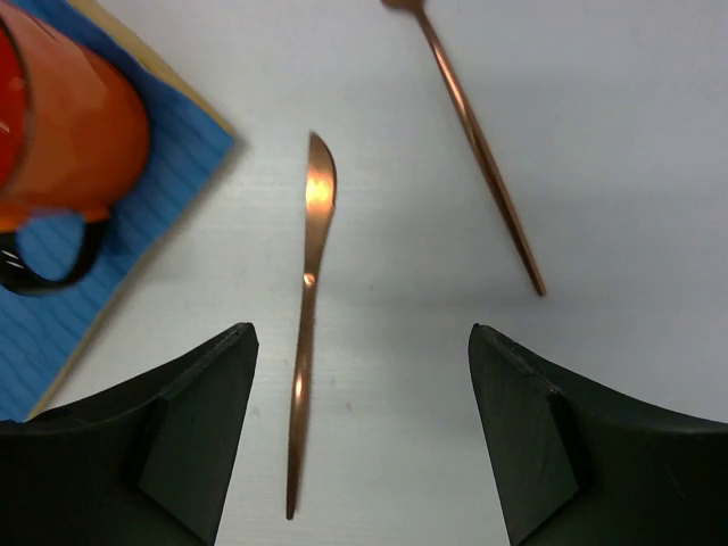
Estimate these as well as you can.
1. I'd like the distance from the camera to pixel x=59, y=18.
about 22.1 cm
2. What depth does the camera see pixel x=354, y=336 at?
about 24.0 cm
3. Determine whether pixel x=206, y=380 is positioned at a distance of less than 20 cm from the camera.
yes
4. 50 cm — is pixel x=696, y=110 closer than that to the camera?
yes
